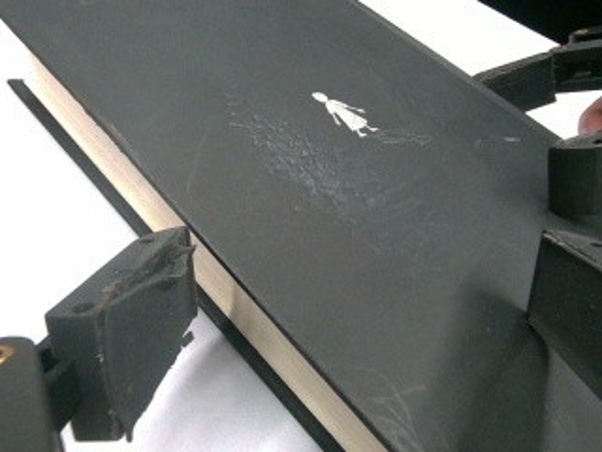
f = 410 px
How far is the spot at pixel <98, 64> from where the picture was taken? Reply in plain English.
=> Estimated at 5.7 in.
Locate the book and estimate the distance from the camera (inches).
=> <347, 189>, 4.9 in
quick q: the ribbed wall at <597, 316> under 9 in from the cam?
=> The camera can't see the ribbed wall from here.
